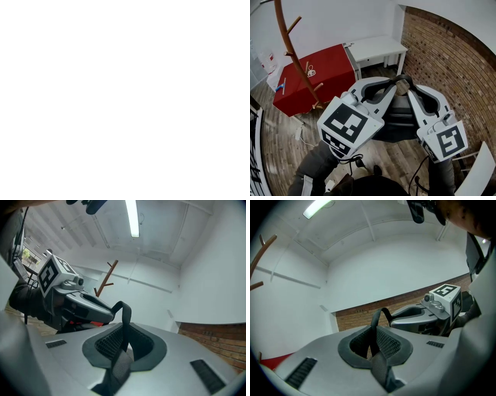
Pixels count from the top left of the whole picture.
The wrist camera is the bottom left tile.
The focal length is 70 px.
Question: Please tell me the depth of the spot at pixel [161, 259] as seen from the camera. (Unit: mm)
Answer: 1657 mm

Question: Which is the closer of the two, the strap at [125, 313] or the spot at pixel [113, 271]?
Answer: the strap at [125, 313]

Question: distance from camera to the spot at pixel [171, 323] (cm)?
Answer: 127.1 cm

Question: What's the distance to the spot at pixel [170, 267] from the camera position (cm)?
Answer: 155.8 cm

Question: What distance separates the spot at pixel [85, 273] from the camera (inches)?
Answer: 150.6 in

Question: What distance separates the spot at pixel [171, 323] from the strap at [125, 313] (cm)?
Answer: 170.9 cm

